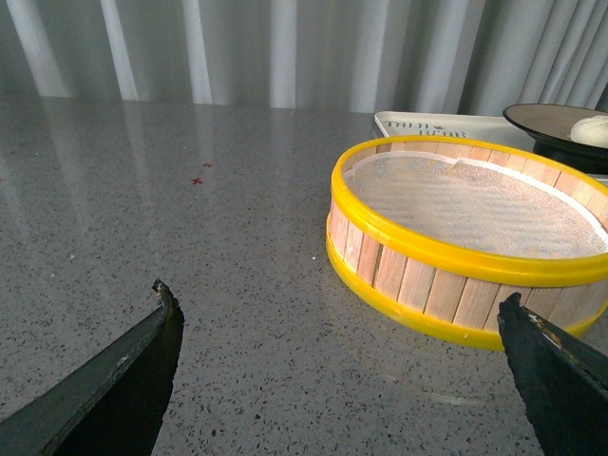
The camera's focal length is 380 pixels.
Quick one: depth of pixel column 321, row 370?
The camera is 21.8cm from pixel column 321, row 370.
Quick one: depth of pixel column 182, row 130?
The camera is 57.7cm from pixel column 182, row 130.
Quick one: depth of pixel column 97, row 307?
The camera is 25.2cm from pixel column 97, row 307.
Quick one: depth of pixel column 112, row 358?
The camera is 7.4cm from pixel column 112, row 358.
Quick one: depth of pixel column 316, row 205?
The camera is 38.7cm from pixel column 316, row 205.
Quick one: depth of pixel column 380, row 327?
The camera is 24.9cm from pixel column 380, row 327.
